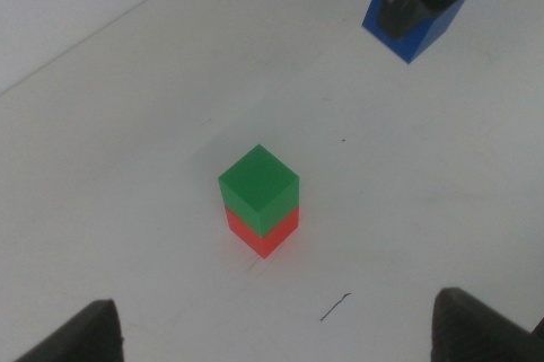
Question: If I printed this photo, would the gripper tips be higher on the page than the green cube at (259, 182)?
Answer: no

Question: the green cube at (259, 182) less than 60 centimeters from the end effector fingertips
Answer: yes

